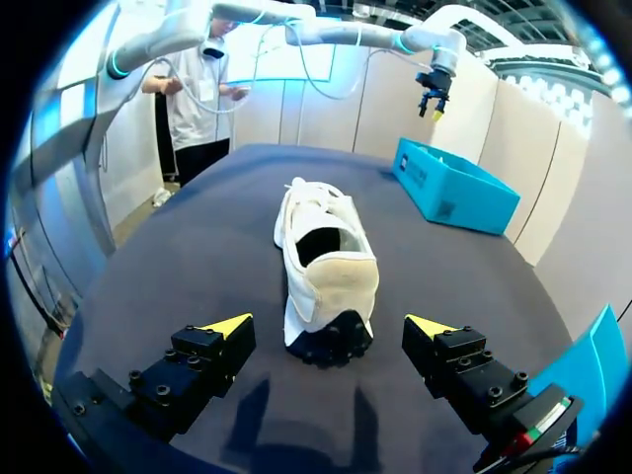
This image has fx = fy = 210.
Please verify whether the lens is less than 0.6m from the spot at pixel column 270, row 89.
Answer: No
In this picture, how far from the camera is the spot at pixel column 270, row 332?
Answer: Close to 0.20m.
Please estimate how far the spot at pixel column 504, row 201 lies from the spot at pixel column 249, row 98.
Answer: Roughly 2.00m in a straight line.
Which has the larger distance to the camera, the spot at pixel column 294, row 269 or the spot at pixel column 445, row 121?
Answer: the spot at pixel column 445, row 121
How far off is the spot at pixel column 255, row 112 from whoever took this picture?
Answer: 1.56m.
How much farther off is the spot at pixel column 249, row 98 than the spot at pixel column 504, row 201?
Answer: The gap is 1.05m.
